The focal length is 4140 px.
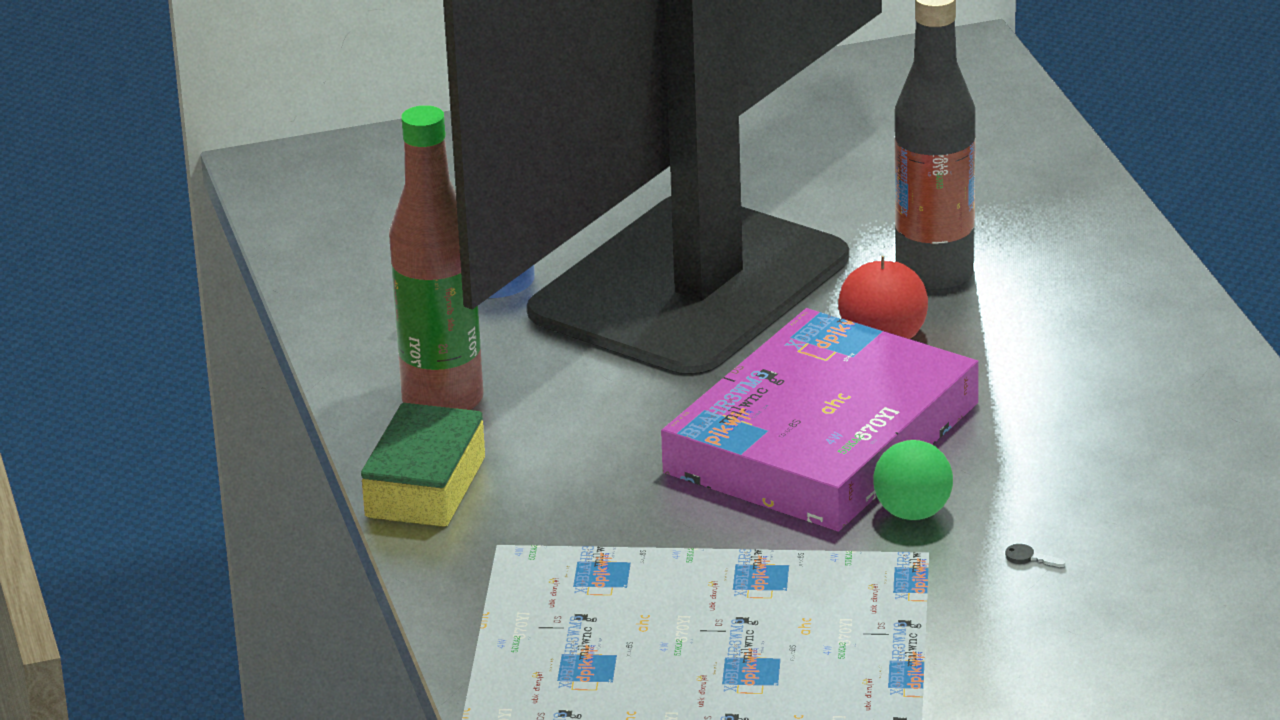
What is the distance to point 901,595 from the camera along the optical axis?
9.116 feet

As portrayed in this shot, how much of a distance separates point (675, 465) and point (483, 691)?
0.279 m

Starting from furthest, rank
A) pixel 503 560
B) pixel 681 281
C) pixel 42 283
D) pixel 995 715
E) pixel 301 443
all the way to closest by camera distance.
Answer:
pixel 42 283
pixel 301 443
pixel 681 281
pixel 503 560
pixel 995 715

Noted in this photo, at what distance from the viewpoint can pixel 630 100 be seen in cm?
298.5

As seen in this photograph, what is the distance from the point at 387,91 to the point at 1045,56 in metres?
1.808

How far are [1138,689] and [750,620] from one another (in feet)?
0.869

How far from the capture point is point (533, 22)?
2.852 meters

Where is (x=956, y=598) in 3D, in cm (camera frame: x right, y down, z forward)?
(21.2, 16.0, 277.4)

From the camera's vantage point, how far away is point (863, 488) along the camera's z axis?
9.382 feet

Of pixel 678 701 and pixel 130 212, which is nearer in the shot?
pixel 678 701

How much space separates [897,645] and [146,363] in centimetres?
190.6

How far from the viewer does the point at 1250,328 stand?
120.29 inches

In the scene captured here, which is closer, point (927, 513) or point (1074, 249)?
point (927, 513)

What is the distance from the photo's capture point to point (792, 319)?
121.63 inches

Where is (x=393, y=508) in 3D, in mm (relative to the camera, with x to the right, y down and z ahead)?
(-171, 103, 2869)

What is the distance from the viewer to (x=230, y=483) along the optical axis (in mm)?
3512

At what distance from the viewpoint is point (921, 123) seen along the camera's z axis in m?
3.049
